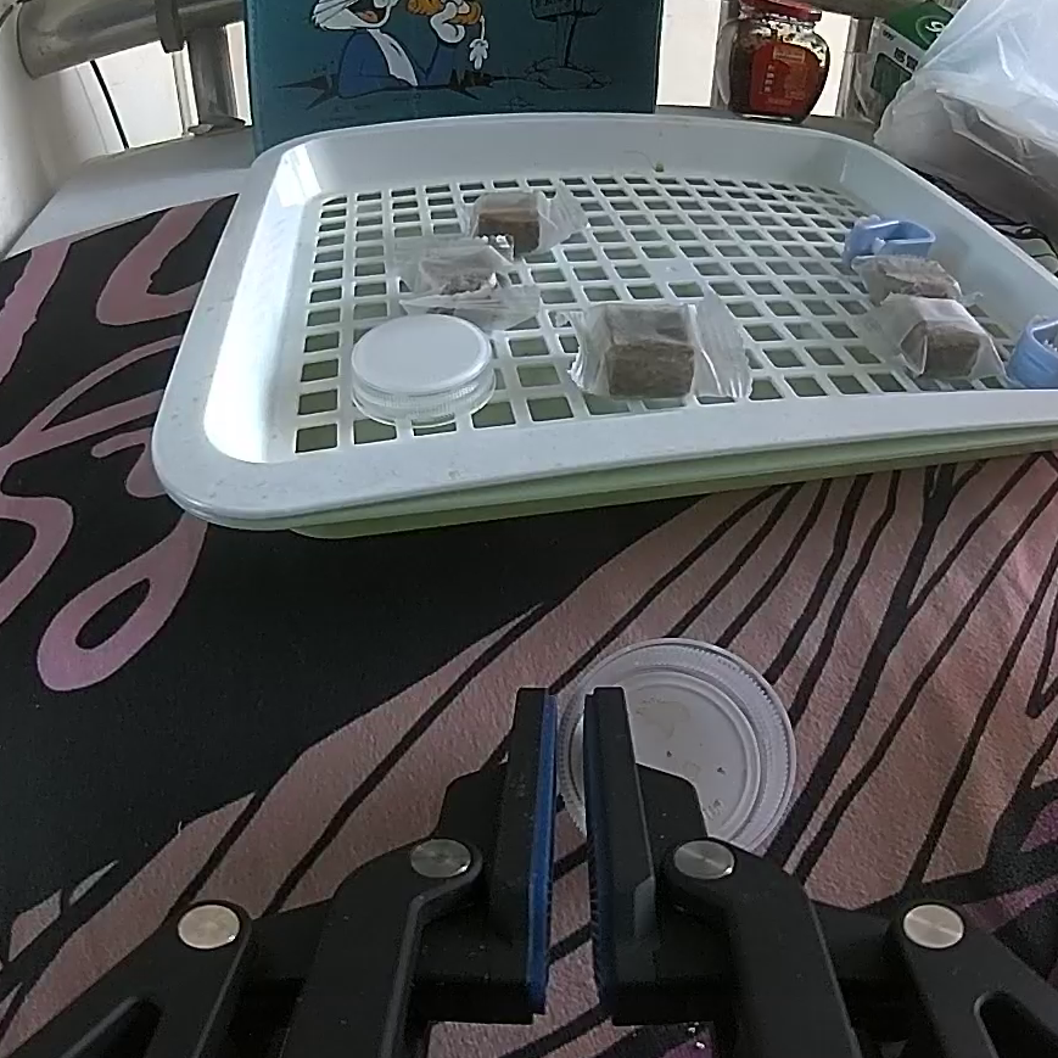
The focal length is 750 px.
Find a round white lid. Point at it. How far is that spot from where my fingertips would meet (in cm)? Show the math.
Where the fingertips would meet: pixel (560, 712), depth ~ 13.1 cm
Round white lid: pixel (421, 365), depth ~ 19.2 cm
Ahead = object depth - fingertip depth = 19.2 - 13.1 = 6.1 cm
Right of the fingertips ~ -3.7 cm
Down from the fingertips ~ -7.4 cm
Distance = sqrt(ahead**2 + right**2 + down**2) = sqrt(6.1**2 + (-3.7)**2 + (-7.4)**2) = 10.3 cm
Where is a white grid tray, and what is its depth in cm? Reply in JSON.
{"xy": [218, 457], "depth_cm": 14.5}
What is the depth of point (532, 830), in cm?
8.5
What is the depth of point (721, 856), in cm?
7.8
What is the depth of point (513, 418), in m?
0.20
